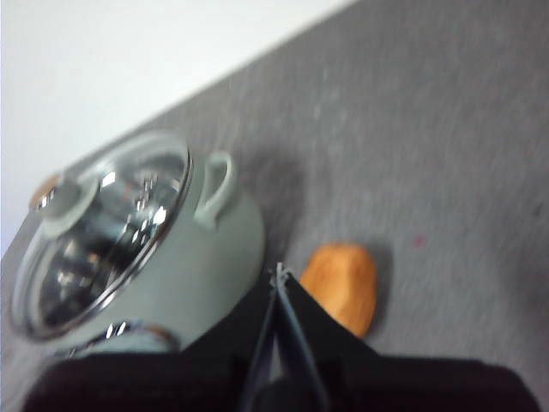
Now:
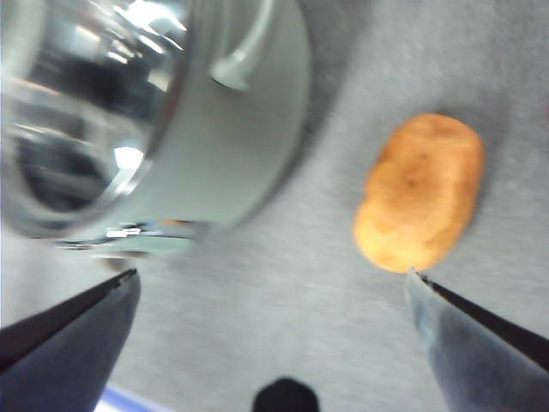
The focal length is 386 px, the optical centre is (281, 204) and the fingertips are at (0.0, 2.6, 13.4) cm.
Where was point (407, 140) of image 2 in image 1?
[318, 255]
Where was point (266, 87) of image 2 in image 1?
[230, 237]
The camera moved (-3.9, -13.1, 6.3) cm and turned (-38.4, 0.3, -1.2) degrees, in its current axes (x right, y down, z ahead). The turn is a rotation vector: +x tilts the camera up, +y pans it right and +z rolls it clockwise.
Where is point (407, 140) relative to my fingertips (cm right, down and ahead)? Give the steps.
In image 1: (318, 255)
Lens distortion: small
With the camera's turn undone = (318, 255) rotated by (38.4, -0.3, 1.2) degrees = (323, -26)
Disparity in y = -26 - 140 = -166 px
Pixels from centre = -26 - 204 = -230 px
Depth = (focal length * move down - pixels from centre * move ahead) / disparity = (386 * (-13.1) - (-230) * 6.3) / (-166) = (-5056.6 - (-1449)) / (-166) = -3607.6 / (-166) = 21.7 cm
Right of the camera = (x - centre x) * depth / focal length = (407 - 281) * 21.7 / 386 = 7.1 cm
Down from the camera = (y - centre y) * depth / focal length = (140 - 204) * 21.7 / 386 = -3.6 cm
Offset = (right, down, depth) - fingertips = (7.1, -3.6, 21.7) - (0.0, 2.6, 13.4) = (7.1, -6.2, 8.3) cm
Between the fingers? no
